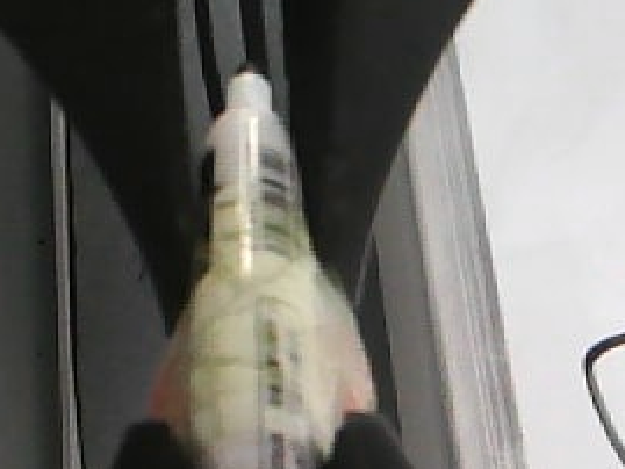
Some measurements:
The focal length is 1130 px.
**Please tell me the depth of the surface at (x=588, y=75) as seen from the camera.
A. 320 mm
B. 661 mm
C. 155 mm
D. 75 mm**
A.

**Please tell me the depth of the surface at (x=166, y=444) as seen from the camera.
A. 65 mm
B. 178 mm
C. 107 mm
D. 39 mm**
C.

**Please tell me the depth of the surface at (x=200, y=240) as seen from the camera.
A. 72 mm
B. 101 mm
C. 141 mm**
C.

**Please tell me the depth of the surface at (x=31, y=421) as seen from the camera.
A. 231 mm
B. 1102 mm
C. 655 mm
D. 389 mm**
B.

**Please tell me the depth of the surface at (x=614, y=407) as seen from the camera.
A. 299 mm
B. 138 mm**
A.

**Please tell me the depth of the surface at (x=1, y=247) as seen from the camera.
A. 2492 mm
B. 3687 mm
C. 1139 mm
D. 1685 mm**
C.

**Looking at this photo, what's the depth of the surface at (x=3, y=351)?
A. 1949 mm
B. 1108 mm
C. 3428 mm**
B.

